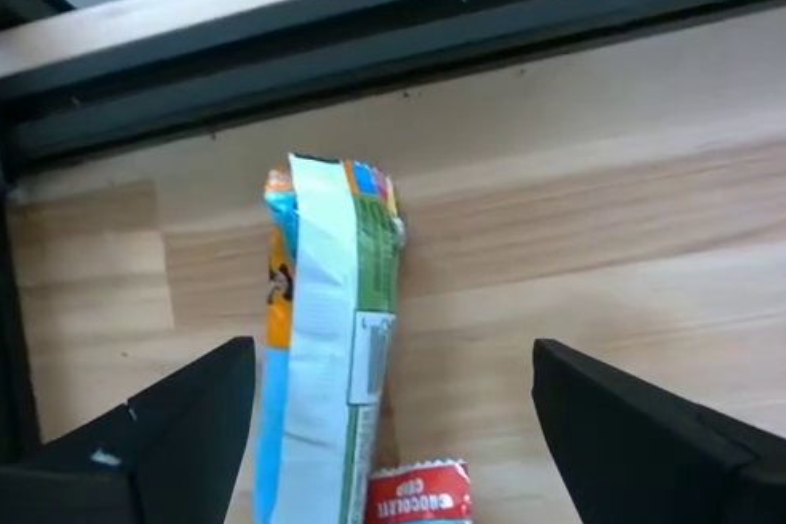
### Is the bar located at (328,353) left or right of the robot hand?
From the hand's current position, the bar located at (328,353) is to the left.

